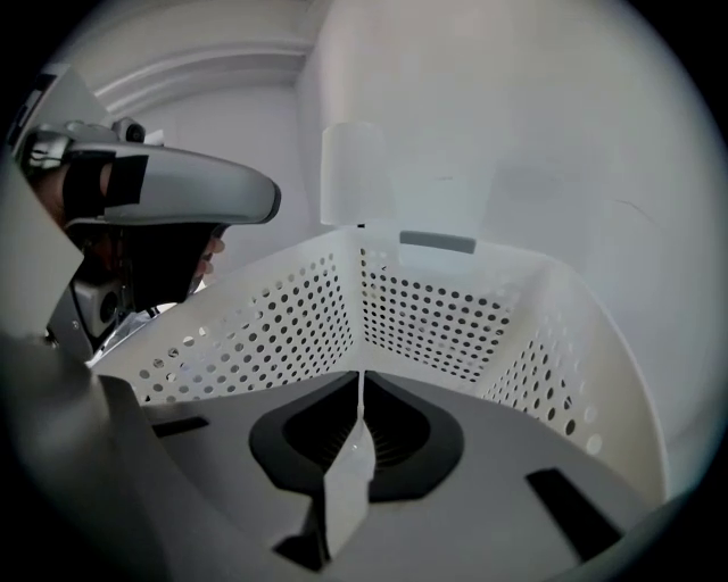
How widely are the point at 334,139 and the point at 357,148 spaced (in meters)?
0.04

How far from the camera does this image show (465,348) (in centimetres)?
18.9

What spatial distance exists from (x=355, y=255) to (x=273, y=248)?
149.1 cm

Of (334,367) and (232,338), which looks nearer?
(232,338)

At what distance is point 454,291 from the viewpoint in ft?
0.58

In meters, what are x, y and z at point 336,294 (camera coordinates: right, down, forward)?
(-0.038, 0.007, 0.233)

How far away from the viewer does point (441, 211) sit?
439 millimetres

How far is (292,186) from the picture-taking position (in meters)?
1.29

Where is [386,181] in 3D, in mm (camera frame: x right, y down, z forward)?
(40, -193, 275)

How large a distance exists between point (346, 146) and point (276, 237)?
1.41 m

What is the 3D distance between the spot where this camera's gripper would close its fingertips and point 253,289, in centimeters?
11.6

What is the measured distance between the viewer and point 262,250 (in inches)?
54.62

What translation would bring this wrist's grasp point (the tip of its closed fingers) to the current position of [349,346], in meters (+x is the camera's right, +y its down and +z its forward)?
(-0.017, 0.041, 0.171)

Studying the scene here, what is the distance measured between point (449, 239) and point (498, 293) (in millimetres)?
76

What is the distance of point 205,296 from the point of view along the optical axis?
11.0 centimetres

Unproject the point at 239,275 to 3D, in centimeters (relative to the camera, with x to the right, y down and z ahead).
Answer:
(-11.0, -1.2, 13.2)

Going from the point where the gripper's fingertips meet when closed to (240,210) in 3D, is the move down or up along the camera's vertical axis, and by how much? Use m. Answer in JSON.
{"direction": "up", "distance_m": 0.086}

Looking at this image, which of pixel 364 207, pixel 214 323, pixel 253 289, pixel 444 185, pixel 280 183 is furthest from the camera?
pixel 280 183

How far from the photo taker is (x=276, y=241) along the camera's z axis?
1425 mm

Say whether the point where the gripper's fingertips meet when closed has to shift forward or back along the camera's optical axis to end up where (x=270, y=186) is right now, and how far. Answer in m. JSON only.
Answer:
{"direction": "back", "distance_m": 0.040}

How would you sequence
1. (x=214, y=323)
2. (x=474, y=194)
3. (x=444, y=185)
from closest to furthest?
(x=214, y=323) → (x=474, y=194) → (x=444, y=185)

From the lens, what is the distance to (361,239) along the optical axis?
0.21 metres

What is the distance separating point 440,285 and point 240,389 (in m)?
0.24

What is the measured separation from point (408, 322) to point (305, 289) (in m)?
0.14

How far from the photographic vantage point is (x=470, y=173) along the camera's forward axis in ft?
1.08

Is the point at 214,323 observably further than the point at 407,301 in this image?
No
